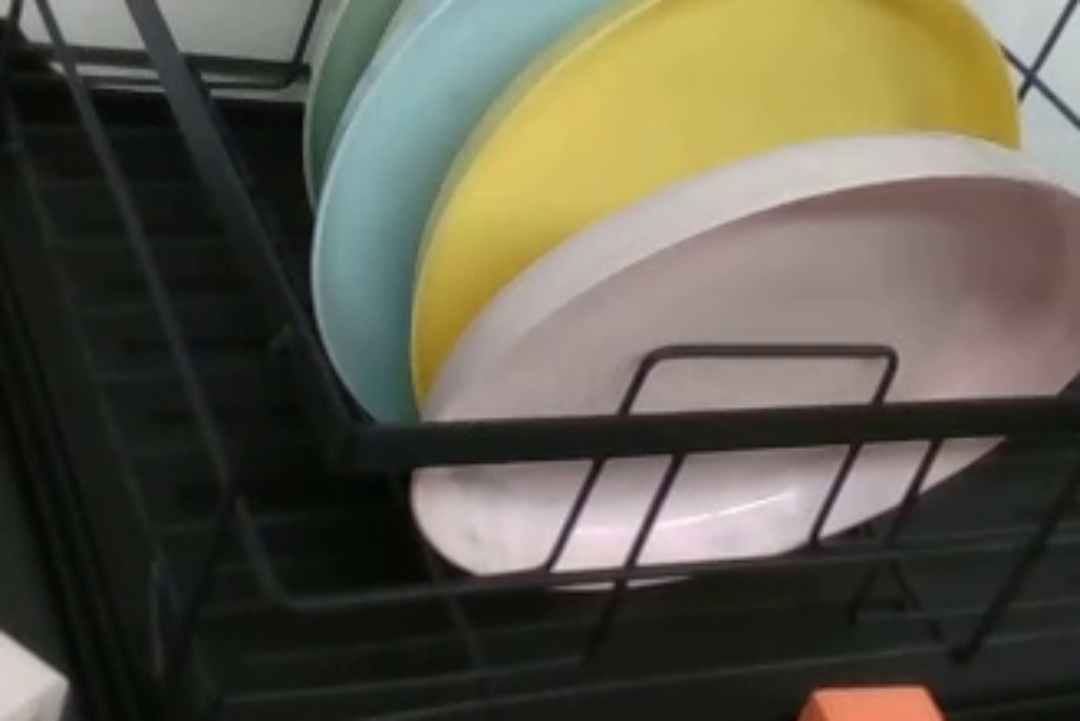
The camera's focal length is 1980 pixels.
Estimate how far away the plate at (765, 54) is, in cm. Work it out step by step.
Real span ≈ 16.2 cm
Edges: (426, 238), (966, 10)
Apparent span = √((966 - 426)² + (238 - 10)²) = 586 px
Distance from the camera = focal length · real span / apparent span = 1980 · 16.2 / 586 = 54.7 cm
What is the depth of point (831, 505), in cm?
59.1
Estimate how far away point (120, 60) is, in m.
0.71
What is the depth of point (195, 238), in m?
0.67
